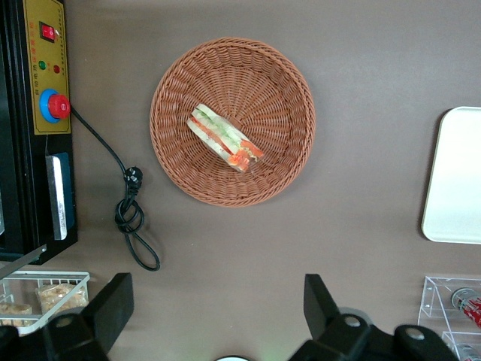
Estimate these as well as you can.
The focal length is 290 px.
Give the two-axis move, ignoring depth, that centers the gripper on the basket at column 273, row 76. (in m) -> 0.071 m to the right and 0.183 m up
how far forward must the claw go to be level with the basket
(in m) -> 0.393 m
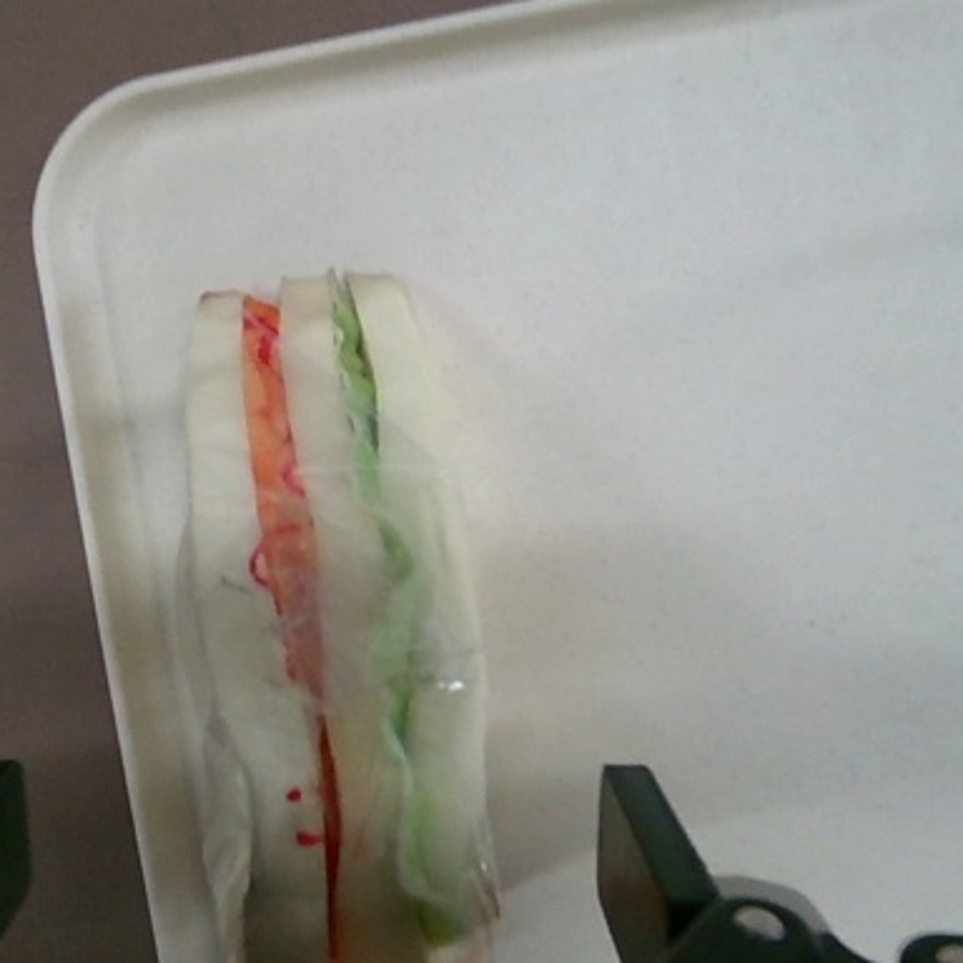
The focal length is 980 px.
Give the two-axis move, ignoring depth, that centers the gripper on the tray at column 788, row 354. (in m) -> 0.100 m to the right and 0.068 m up
how far forward must the claw go to be level with the tray at column 788, row 354
(in m) -> 0.062 m
